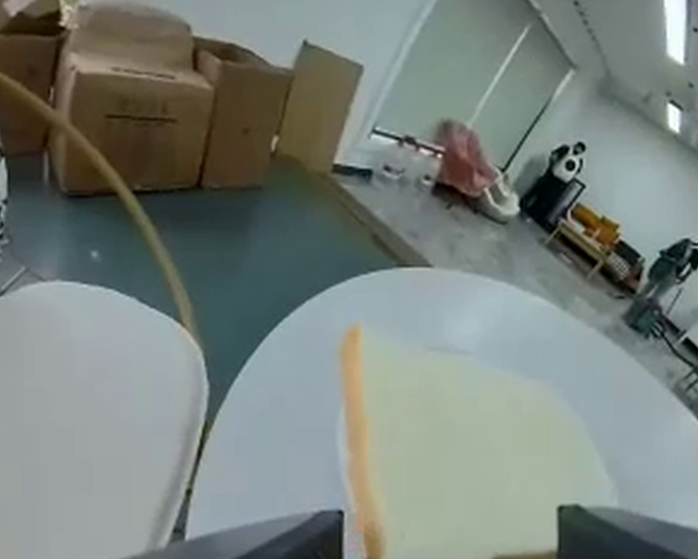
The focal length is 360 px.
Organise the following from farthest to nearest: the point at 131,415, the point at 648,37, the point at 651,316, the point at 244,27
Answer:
the point at 651,316, the point at 648,37, the point at 244,27, the point at 131,415

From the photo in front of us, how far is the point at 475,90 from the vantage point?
3.827m

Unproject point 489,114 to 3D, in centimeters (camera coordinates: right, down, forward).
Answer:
(168.1, -215.9, 426.5)

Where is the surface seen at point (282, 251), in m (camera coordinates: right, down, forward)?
(-0.265, -0.112, 1.499)

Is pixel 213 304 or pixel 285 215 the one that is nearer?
pixel 213 304

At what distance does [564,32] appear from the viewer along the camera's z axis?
3719mm

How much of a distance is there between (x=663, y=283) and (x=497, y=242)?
8.959ft

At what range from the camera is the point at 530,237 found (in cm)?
467.2

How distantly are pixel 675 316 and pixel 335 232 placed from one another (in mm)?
6041

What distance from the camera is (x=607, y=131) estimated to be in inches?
194.53

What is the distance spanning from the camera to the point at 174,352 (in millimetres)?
360

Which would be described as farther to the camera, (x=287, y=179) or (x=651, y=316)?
(x=651, y=316)

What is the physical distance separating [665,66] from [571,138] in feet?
8.230

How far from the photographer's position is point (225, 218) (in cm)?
154.4

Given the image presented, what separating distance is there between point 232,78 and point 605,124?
19.955 ft

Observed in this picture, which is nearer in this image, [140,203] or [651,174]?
[140,203]

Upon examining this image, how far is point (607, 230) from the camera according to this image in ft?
16.161

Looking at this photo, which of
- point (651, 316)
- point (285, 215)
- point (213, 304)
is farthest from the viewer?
point (651, 316)

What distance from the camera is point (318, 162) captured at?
3030mm

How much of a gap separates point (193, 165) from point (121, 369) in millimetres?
1440

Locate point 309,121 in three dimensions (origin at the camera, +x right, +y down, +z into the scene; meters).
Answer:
(-0.329, -1.198, 2.783)

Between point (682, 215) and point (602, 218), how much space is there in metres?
1.336

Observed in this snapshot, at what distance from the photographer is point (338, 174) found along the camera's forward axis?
133.71 inches
